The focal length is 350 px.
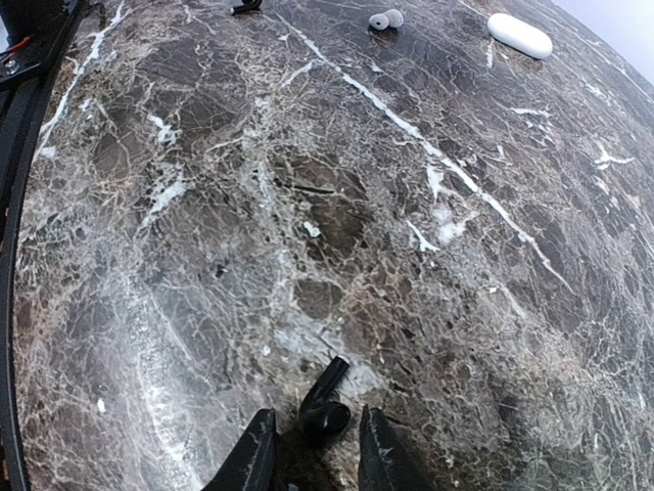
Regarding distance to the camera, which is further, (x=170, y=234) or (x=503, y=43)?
(x=503, y=43)

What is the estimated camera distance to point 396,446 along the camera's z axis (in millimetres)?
71

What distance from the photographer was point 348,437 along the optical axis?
102 millimetres

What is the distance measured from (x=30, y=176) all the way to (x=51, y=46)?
0.504 feet

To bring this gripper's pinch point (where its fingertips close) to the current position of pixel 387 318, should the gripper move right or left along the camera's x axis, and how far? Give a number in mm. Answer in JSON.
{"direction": "right", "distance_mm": 25}

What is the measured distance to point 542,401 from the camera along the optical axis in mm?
109

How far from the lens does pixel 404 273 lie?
13.3cm

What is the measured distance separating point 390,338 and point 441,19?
0.980 feet

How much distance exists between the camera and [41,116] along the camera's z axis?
6.67 inches

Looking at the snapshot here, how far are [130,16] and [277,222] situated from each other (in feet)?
0.893

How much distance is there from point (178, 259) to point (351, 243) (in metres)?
0.068

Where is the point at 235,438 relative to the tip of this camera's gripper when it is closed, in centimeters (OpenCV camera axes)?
(-2.7, 1.0, 0.6)

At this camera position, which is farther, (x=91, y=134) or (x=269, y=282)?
(x=91, y=134)

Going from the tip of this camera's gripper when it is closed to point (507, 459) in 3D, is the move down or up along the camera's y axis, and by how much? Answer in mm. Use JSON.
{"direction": "down", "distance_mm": 25}

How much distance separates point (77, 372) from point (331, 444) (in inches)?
3.71

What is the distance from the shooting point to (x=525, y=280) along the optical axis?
0.444 ft

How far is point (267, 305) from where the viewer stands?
12.3 cm

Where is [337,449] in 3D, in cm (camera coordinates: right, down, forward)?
(0.7, 6.5, 10.0)

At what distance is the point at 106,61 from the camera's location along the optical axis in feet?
0.656

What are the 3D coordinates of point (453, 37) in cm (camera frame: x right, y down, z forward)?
(11.6, -17.9, 24.8)

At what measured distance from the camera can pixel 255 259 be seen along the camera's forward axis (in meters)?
0.132

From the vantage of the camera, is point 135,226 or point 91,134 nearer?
point 135,226

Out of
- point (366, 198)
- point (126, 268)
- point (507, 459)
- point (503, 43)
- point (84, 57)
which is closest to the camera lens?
point (507, 459)

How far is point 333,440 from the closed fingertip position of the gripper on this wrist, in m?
0.012

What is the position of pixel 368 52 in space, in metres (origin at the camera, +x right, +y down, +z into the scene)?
(0.035, -0.134, 0.215)

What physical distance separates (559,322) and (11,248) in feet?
0.835

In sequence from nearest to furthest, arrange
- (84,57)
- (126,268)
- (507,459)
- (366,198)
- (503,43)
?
(507,459) → (126,268) → (366,198) → (84,57) → (503,43)
